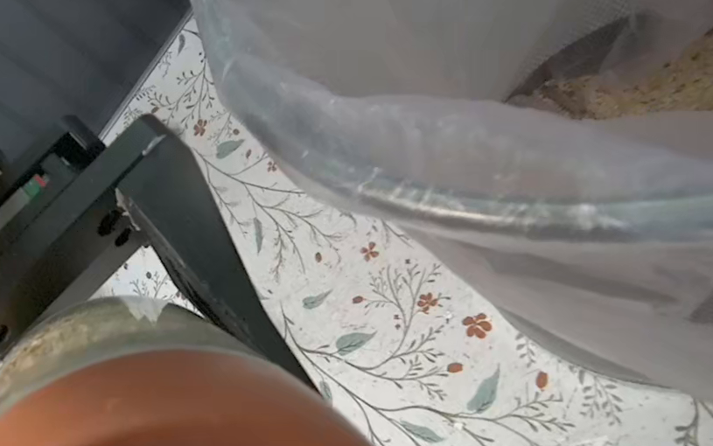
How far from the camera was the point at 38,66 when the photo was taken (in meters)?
0.629

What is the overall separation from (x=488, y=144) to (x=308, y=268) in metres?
0.358

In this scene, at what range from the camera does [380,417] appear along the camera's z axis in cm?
41.8

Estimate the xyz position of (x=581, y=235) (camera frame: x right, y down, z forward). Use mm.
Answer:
(40, 3, 127)

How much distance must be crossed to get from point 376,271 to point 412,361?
7.1 cm

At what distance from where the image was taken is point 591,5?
38.5cm

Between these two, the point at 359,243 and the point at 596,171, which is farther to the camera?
the point at 359,243

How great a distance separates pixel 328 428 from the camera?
7.7cm

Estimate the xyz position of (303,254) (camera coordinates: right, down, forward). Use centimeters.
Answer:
(-4.7, 2.5, 49.3)

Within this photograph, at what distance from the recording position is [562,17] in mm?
389

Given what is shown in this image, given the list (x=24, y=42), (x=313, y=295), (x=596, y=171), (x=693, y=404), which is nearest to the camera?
(x=596, y=171)

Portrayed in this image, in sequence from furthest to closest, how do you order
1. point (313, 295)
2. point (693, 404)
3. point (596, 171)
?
point (313, 295) → point (693, 404) → point (596, 171)

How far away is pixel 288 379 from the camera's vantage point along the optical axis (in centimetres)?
8.3

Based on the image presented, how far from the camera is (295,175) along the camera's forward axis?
0.528ft

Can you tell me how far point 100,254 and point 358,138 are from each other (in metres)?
0.073

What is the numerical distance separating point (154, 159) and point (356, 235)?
345mm

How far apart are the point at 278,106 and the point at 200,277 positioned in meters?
0.054

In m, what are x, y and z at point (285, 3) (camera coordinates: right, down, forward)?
(-0.029, -0.076, 0.230)

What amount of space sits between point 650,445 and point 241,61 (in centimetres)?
30.3

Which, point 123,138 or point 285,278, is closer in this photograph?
point 123,138

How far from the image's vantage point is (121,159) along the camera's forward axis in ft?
0.453

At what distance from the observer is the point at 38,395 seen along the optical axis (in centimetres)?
6.8
